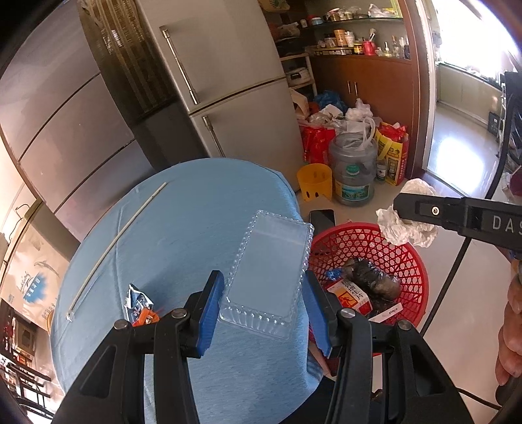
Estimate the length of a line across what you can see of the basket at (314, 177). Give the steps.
Physical size ≈ 17.7 cm
Edges: (298, 182), (332, 181)
Size in the image = √((332 - 298)² + (182 - 181)²) = 34 px
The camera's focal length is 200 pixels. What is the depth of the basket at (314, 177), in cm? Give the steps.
Distance from the camera = focal length · physical size / size in the image = 200 · 17.7 / 34 = 104.1 cm
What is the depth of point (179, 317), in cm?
7.3
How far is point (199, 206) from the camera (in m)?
0.45
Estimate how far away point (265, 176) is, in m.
0.46
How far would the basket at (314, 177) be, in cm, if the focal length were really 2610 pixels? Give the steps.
Distance from the camera = focal length · physical size / size in the image = 2610 · 17.7 / 34 = 1358.7 cm
